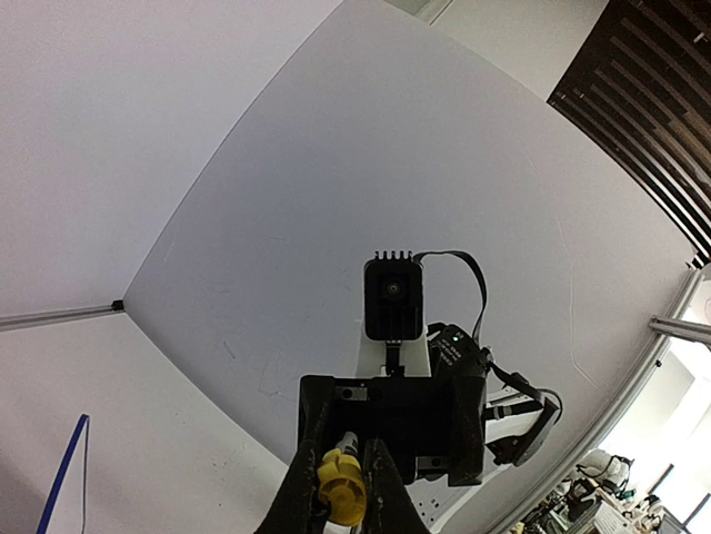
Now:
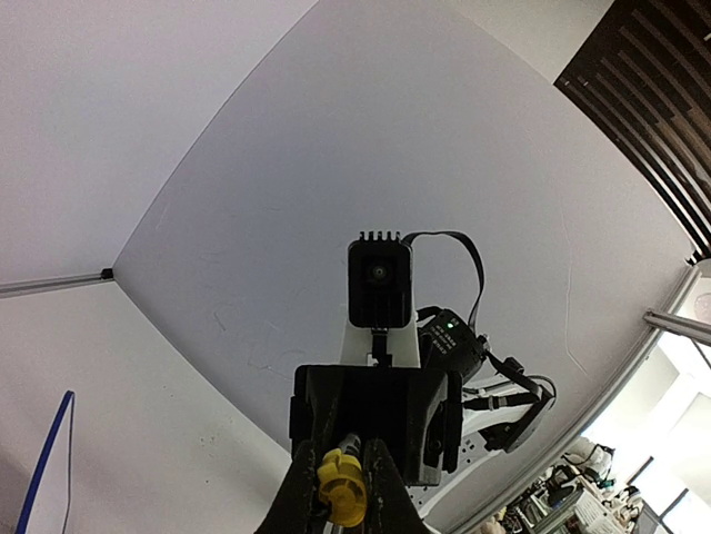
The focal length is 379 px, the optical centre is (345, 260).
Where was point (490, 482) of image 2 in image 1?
[503, 498]
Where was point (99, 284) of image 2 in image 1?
[110, 315]
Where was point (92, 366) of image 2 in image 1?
[105, 395]
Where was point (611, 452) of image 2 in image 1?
[629, 462]
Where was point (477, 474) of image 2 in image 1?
[487, 490]
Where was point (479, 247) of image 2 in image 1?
[481, 264]
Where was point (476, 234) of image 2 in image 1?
[478, 251]
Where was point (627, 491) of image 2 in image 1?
[647, 500]
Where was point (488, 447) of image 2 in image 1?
[497, 462]
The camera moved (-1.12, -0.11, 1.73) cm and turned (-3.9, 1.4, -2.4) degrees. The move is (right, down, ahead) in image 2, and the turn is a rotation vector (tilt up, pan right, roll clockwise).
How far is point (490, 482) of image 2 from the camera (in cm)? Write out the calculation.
Same point in image 1: (503, 498)
Lens distortion: too large to triangulate
Estimated depth ≈ 71.3 cm
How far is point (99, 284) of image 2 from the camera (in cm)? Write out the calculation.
Same point in image 1: (110, 315)
Lens distortion: too large to triangulate
Estimated depth ≈ 71.9 cm
